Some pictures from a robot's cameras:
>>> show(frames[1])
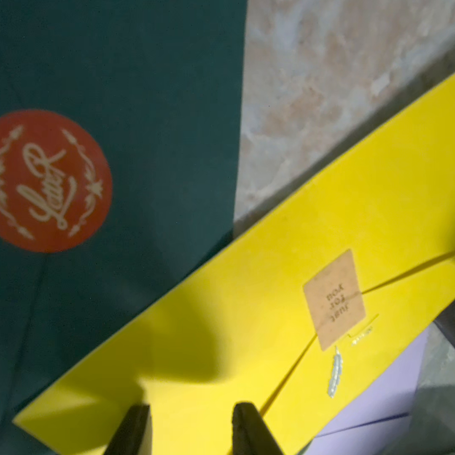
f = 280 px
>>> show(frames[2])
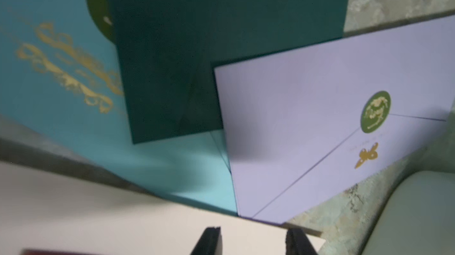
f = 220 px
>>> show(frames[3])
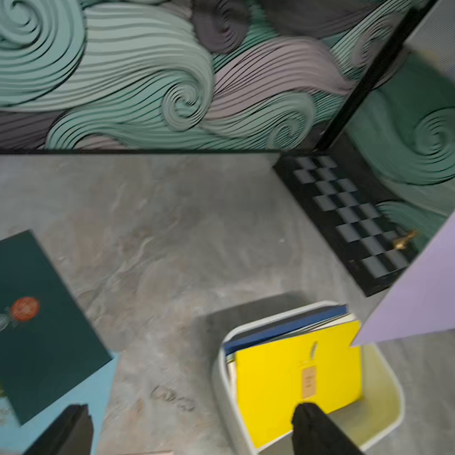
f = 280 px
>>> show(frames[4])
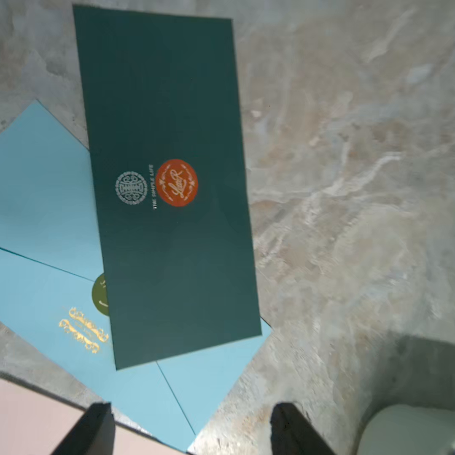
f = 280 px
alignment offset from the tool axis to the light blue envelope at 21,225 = Left by 0.107 m, up by 0.023 m
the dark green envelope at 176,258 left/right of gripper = Left
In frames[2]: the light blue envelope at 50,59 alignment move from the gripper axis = Left by 0.068 m, up by 0.071 m
